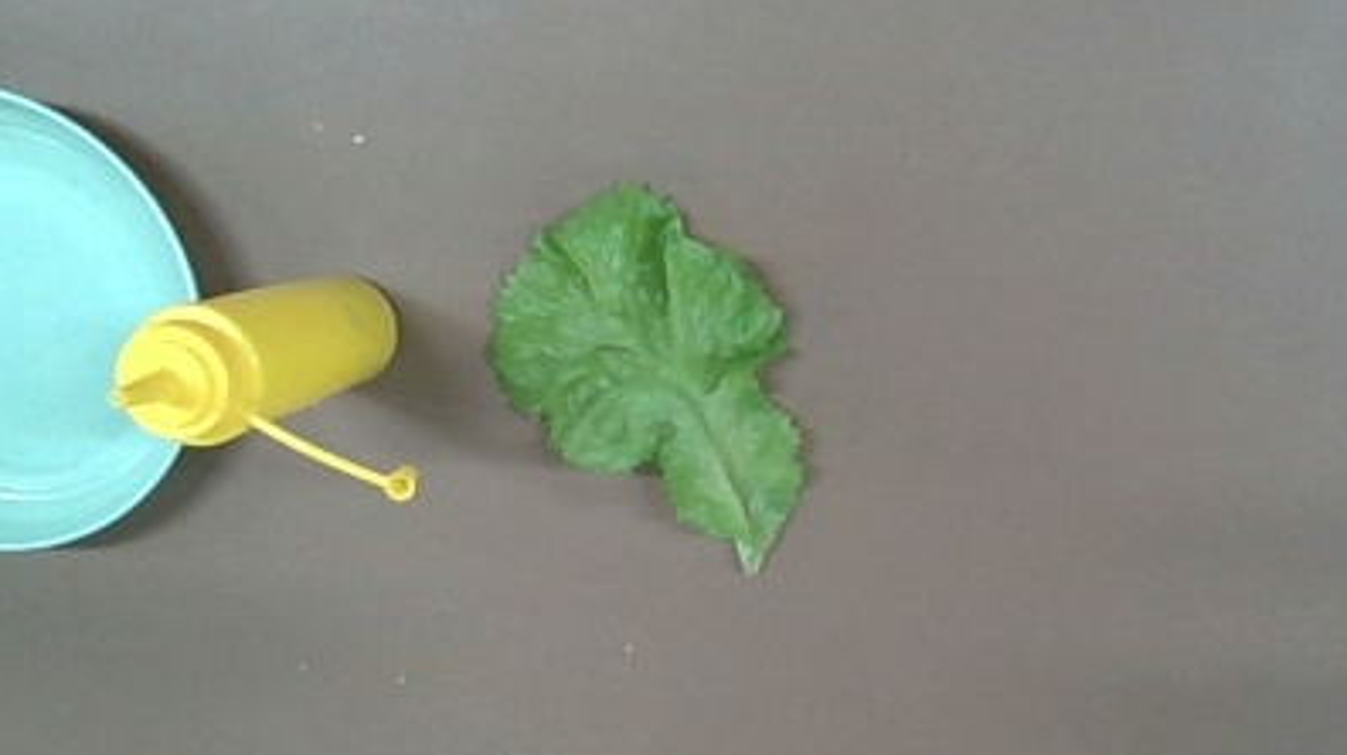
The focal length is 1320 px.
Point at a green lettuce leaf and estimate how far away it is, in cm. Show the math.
Pixel: (637, 331)
Endpoints: (517, 268), (802, 441)
Apparent span = √((802 - 517)² + (441 - 268)²) = 333 px
Actual span ≈ 14.1 cm
Distance = focal length × actual span / apparent span = 1320 × 14.1 / 333 = 55.9 cm
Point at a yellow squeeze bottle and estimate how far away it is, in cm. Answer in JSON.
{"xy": [215, 368], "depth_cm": 42.5}
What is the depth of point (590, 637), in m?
0.596
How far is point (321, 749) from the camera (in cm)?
61.5
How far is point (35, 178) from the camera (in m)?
0.556
